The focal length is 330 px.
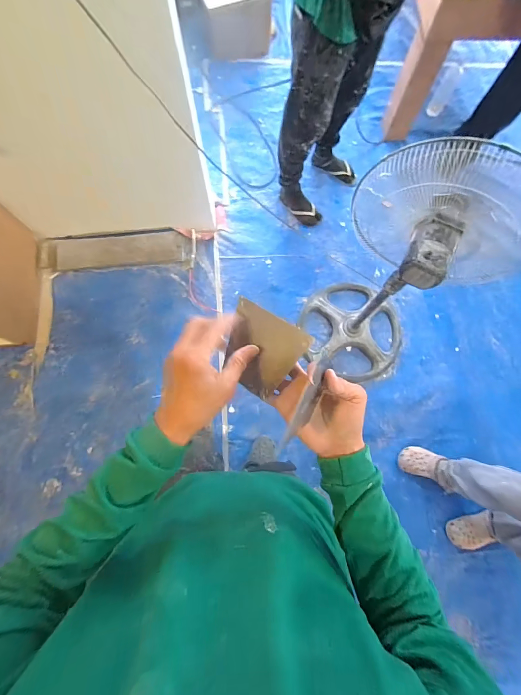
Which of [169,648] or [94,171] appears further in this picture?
[94,171]

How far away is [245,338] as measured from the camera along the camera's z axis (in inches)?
15.85

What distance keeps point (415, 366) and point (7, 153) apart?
196.0 centimetres

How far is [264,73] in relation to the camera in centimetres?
189.0

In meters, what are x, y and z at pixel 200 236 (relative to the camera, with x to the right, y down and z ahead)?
(-0.295, -0.541, 1.591)

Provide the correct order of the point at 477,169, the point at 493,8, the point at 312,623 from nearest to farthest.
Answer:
the point at 312,623 → the point at 493,8 → the point at 477,169

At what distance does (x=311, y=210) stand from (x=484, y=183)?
0.871m

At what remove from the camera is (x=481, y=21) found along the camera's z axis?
1284 millimetres

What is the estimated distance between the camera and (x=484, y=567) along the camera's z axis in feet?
4.200

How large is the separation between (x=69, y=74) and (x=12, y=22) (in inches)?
7.67

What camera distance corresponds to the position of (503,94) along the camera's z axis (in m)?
1.396

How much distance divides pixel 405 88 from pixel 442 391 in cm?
144.9

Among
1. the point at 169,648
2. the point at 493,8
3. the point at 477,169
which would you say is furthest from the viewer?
the point at 477,169

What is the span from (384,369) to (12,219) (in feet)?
5.658

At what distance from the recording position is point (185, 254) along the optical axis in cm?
160.6

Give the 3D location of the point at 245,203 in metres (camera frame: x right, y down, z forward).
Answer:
(-0.078, -0.741, 1.669)

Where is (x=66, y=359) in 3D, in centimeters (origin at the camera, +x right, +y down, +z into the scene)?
(-88.9, 5.6, 149.0)

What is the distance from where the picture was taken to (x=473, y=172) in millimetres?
1628

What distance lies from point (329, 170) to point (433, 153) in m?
0.479

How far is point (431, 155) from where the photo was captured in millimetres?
1533

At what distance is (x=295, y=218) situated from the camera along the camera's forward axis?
1.676 meters

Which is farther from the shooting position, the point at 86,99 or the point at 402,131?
the point at 402,131

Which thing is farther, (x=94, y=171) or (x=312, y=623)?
(x=94, y=171)
